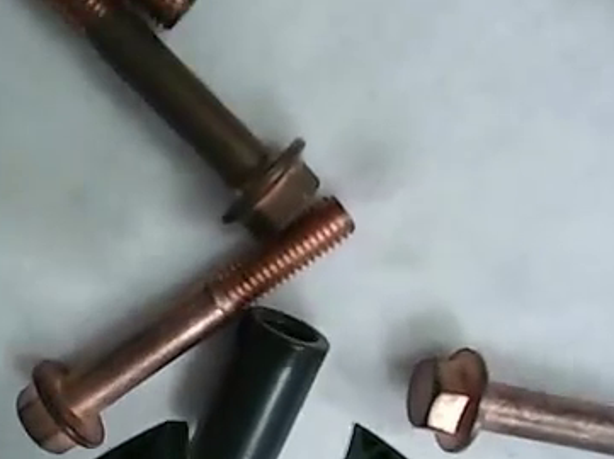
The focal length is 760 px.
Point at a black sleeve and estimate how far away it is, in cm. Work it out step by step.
Position in the image: (259, 395)
Edges: (219, 386), (294, 420)
Size in the image = √((294 − 219)² + (420 − 386)²) = 82 px
Actual size ≈ 1.6 cm
Distance = focal length × actual size / size in the image = 760 × 1.6 / 82 = 14.8 cm
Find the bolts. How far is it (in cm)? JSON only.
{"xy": [169, 334], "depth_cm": 14.4}
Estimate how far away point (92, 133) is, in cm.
14.3
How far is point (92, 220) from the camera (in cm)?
14.8
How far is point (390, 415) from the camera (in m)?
0.159
